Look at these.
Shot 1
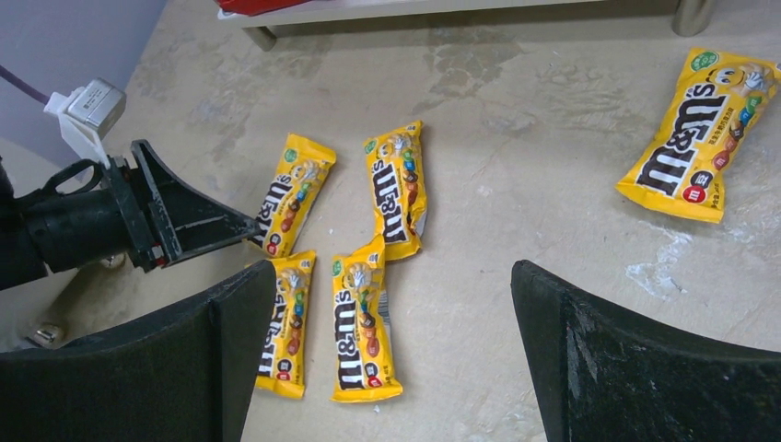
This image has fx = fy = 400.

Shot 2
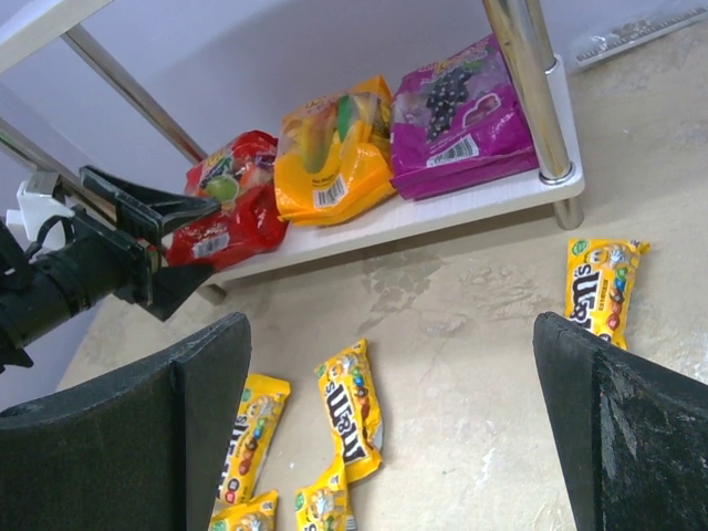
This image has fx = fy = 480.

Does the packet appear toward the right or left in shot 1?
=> Right
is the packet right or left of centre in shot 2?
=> Right
